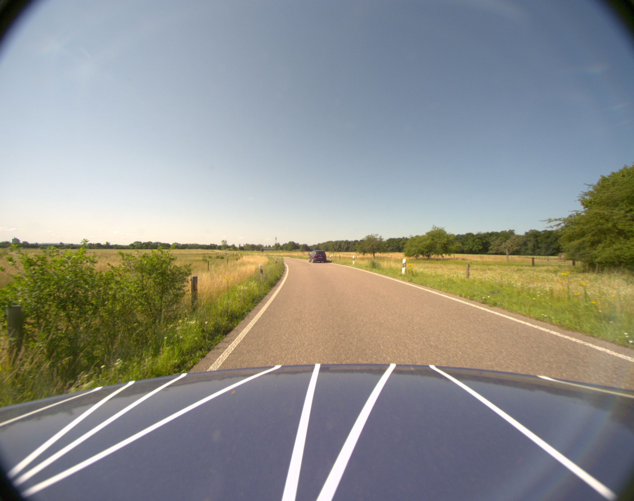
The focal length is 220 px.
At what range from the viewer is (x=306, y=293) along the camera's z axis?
28.5ft

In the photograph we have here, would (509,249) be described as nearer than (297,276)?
No

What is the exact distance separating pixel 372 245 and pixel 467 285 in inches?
1934

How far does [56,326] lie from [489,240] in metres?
56.0

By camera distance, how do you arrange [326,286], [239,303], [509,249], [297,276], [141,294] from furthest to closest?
[509,249], [297,276], [326,286], [239,303], [141,294]

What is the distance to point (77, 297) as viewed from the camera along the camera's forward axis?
3287 mm

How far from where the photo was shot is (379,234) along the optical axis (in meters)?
60.0

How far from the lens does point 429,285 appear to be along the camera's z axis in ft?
29.6

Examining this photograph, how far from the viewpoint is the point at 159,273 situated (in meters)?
4.87

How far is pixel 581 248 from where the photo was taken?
24772mm

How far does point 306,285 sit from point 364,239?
52144mm

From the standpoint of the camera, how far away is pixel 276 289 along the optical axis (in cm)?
1010

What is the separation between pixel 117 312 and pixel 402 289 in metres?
8.59

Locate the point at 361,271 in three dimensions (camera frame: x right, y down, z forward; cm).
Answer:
(323, 135, 1657)

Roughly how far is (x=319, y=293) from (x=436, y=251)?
4699cm

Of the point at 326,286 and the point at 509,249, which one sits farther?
the point at 509,249

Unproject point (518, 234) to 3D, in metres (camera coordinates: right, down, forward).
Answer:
(37.96, -3.48, 42.16)

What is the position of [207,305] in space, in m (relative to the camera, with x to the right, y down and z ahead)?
(-3.44, 1.62, 6.92)

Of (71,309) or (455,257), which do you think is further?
(455,257)

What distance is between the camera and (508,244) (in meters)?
42.0

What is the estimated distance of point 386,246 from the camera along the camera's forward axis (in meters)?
59.5

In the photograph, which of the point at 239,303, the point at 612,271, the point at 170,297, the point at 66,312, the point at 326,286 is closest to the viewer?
the point at 66,312

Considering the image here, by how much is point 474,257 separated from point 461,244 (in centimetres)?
444
